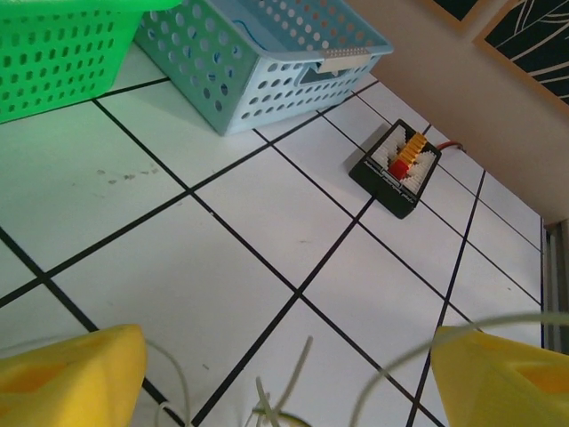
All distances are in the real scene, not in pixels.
> Measure how far point (x=260, y=252) and point (x=295, y=105) are from each other.
158 millimeters
> From point (x=78, y=120), how far is point (x=424, y=126)?
431 millimeters
> Compare the depth of point (x=295, y=105) and point (x=260, y=252); which is closer to the camera?
point (x=260, y=252)
